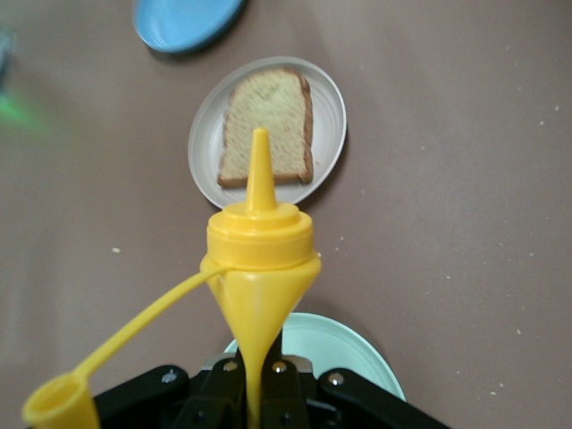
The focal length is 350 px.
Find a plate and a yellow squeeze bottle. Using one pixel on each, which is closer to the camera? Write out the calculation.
Plate: pixel (331, 122), depth ≈ 38.8 cm
Yellow squeeze bottle: pixel (261, 237), depth ≈ 10.4 cm
Comparison: 10.4 < 38.8
Closer to the camera: yellow squeeze bottle
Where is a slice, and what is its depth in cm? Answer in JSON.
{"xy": [271, 100], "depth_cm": 41.5}
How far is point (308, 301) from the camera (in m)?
0.356
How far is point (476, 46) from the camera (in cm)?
36.6
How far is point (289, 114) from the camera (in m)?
0.399
